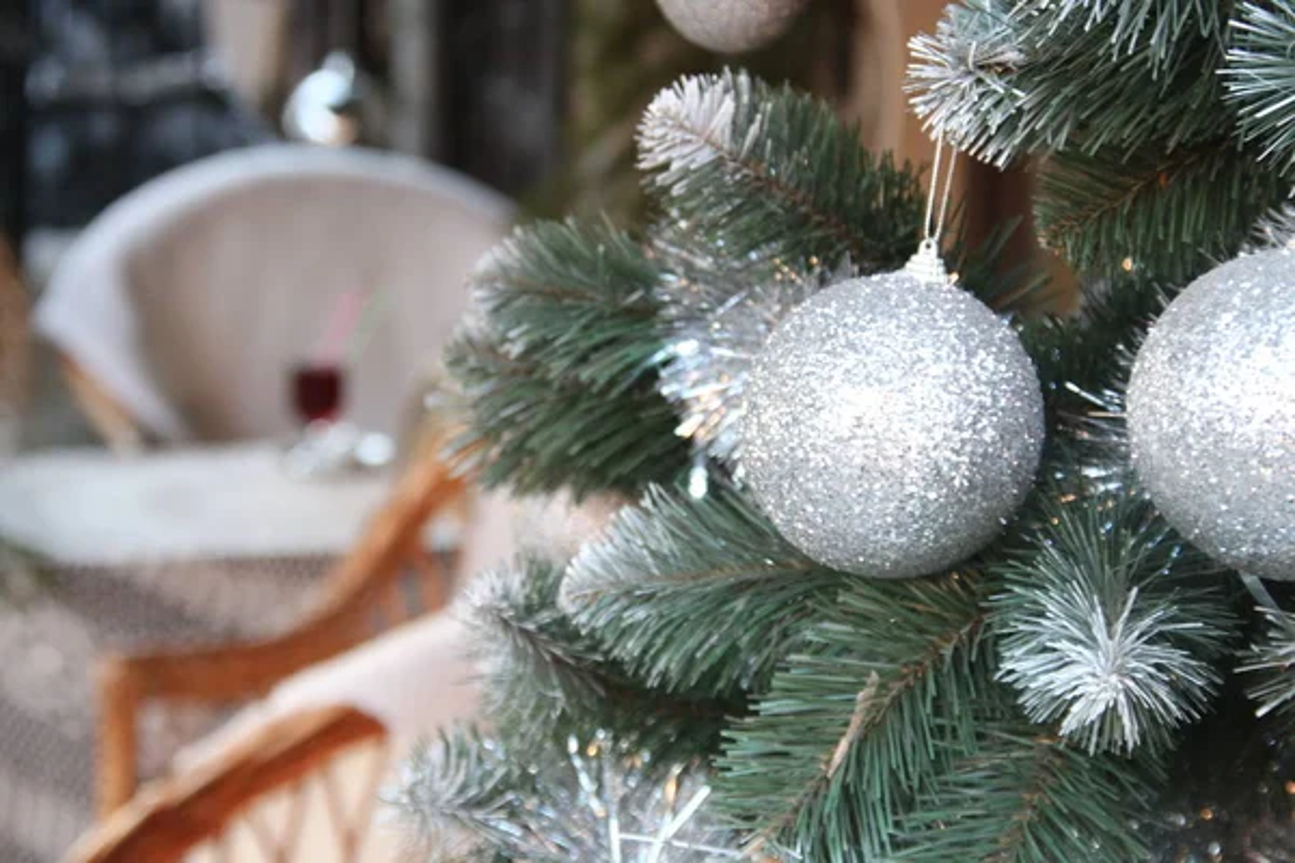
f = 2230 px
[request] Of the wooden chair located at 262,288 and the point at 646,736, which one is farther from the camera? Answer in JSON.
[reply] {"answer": "wooden chair located at 262,288"}
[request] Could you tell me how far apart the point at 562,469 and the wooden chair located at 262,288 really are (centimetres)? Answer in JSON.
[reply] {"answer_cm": 209.2}
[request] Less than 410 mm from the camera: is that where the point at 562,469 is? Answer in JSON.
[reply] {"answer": false}
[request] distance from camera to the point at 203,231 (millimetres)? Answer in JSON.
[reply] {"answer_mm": 2877}
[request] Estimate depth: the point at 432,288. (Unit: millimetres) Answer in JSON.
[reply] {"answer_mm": 3046}
